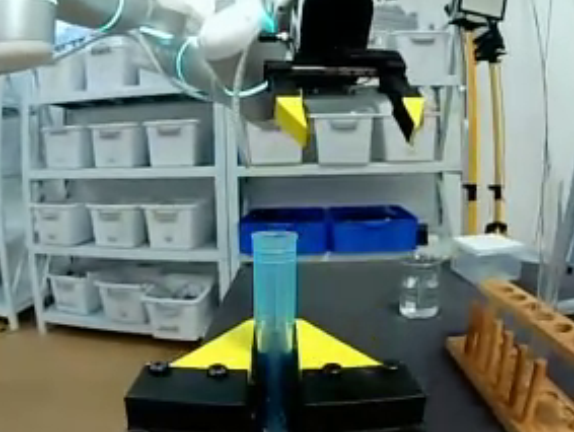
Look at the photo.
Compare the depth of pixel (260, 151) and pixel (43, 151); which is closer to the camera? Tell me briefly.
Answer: In the comparison between pixel (260, 151) and pixel (43, 151), the closer to the camera is pixel (260, 151).
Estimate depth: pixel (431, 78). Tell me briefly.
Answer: The distance from the camera to pixel (431, 78) is 6.4 feet.
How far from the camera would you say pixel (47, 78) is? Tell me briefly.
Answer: Along the camera's viewing axis, pixel (47, 78) is 6.7 feet out.
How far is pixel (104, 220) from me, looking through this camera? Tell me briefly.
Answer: Pixel (104, 220) lies at roughly 6.9 feet from the camera.
